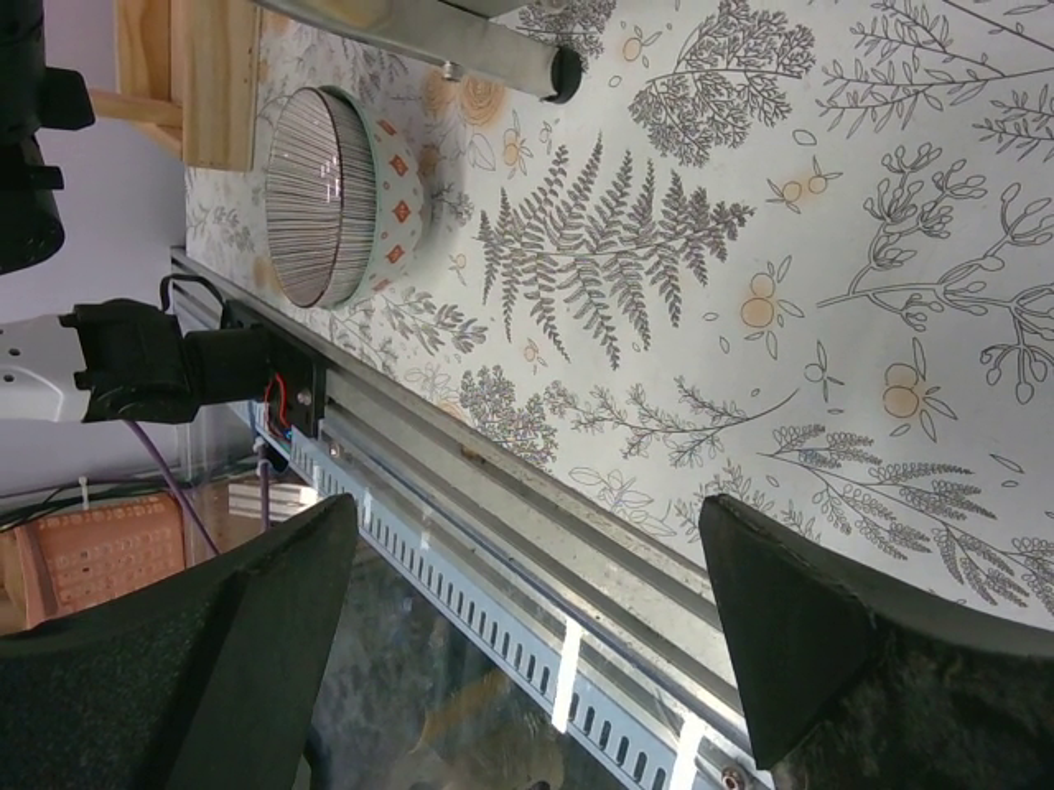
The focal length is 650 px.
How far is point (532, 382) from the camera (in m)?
0.332
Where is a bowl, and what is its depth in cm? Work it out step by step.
Pixel: (346, 193)
Opposite edges: (345, 94), (345, 300)
Size in the image = 300 - 94 = 206 px
Physical size ~ 10.4 cm
Depth = focal length * physical size / size in the image = 650 * 10.4 / 206 = 32.8 cm
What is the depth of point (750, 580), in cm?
11.7
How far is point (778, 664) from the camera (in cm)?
10.4
